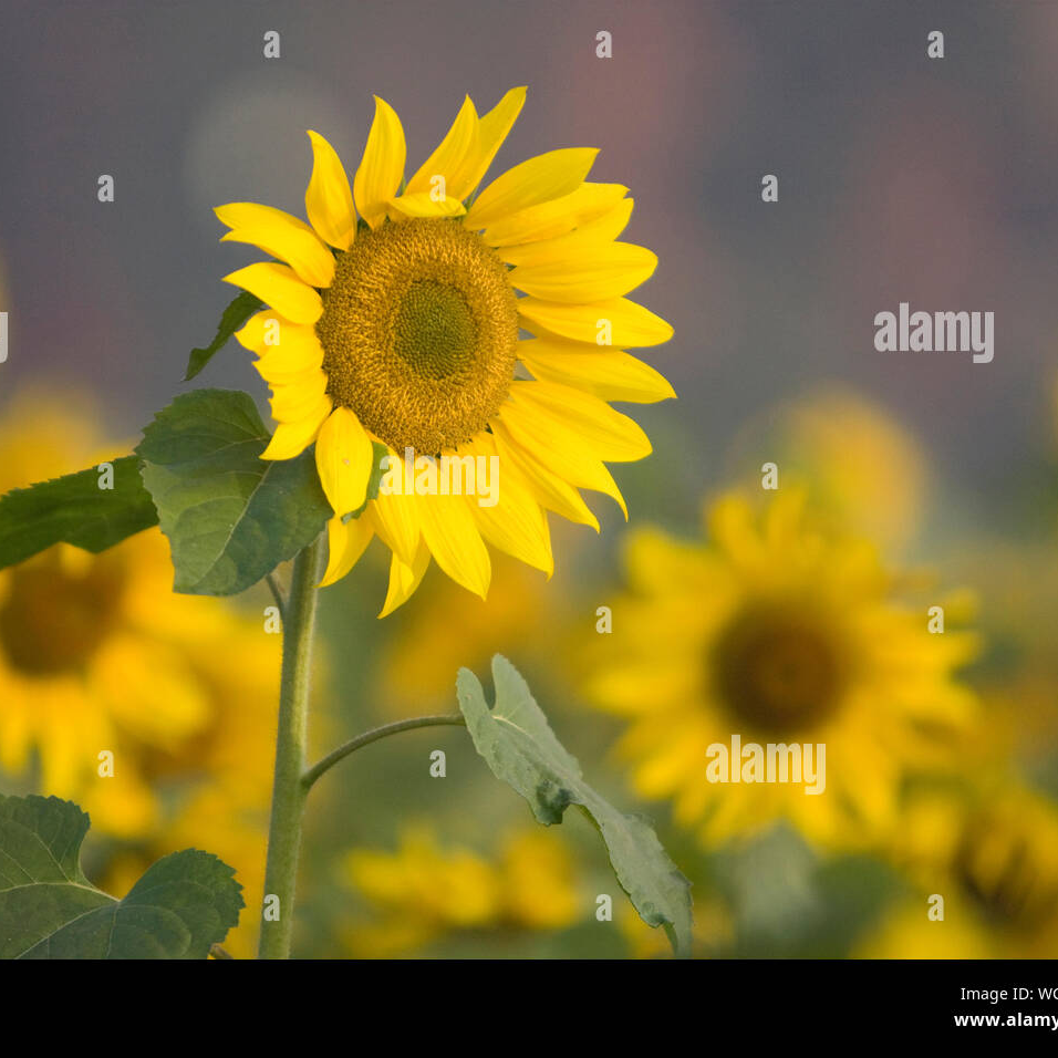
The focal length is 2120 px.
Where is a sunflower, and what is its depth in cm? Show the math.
Location: (453, 343)
Edge pixels: (383, 101), (487, 589)
Span in pixels = √((487 − 383)² + (589 − 101)²) = 499 px
True span ≈ 16.6 cm
Distance = focal length × true span ÷ span in pixels = 2120 × 16.6 ÷ 499 = 70.5 cm
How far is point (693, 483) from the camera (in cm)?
115.7
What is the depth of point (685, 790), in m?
1.049
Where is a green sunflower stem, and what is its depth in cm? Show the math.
Location: (291, 755)
Edge pixels: (275, 956), (320, 536)
Span in pixels = √((320 − 275)² + (956 − 536)²) = 422 px
True span ≈ 13.6 cm
Distance = focal length × true span ÷ span in pixels = 2120 × 13.6 ÷ 422 = 68.3 cm
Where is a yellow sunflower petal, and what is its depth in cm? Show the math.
Location: (598, 321)
Edge pixels: (520, 311), (673, 331)
Span in pixels = √((673 − 520)² + (331 − 311)²) = 154 px
True span ≈ 5.2 cm
Distance = focal length × true span ÷ span in pixels = 2120 × 5.2 ÷ 154 = 71.6 cm
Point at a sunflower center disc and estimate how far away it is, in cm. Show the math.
Location: (421, 334)
Edge pixels: (412, 221), (426, 453)
Span in pixels = √((426 − 412)² + (453 − 221)²) = 232 px
True span ≈ 7.7 cm
Distance = focal length × true span ÷ span in pixels = 2120 × 7.7 ÷ 232 = 70.4 cm
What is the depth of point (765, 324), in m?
1.196
